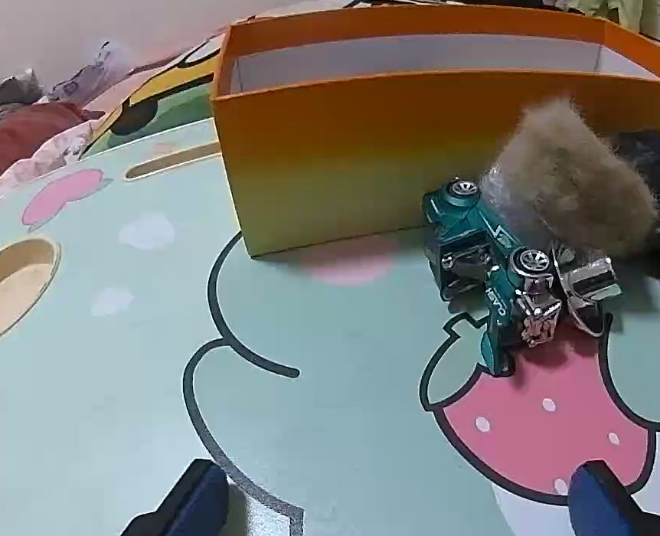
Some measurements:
Camera-to-surface at (431,153) range, in centimeters? Number only.
=> 16.2
How much extra distance from the camera does the surface at (178,204) have compared with the surface at (109,284), in centimeters? Number only.
=> 3.9
Where along the depth axis is the surface at (286,428), counting from the camera, in centimeters? Number only.
=> 12.8
How much greater is the camera distance to the surface at (289,289) than to the surface at (244,498), in centimeters? Number only.
=> 5.7
How far does the camera sit from the surface at (520,431), in centimeters? Number only.
=> 11.8
Taking depth into account, what's the distance between the surface at (178,204) and the surface at (244,498), in centimeters? Number only.
=> 15.4
